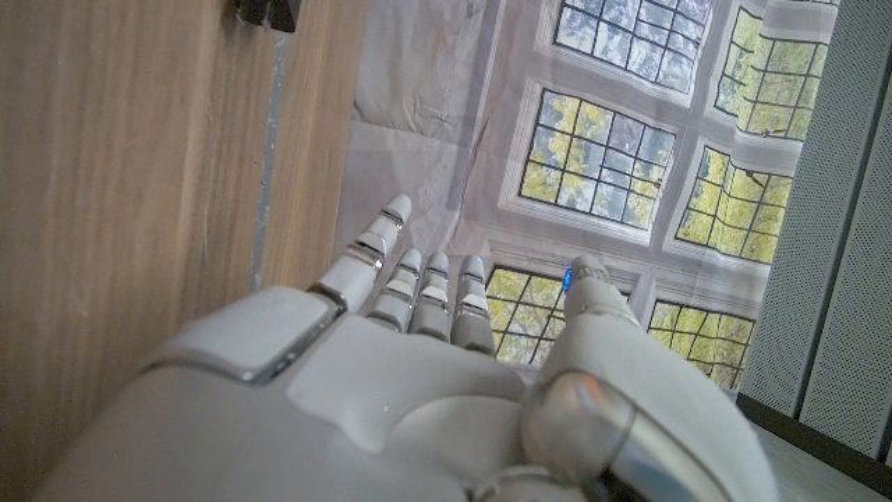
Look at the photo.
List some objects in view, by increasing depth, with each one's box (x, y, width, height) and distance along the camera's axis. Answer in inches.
brown wooden panel: [262, 0, 103, 287]; 12.8 in
window photo curtain: [336, 0, 502, 389]; 22.0 in

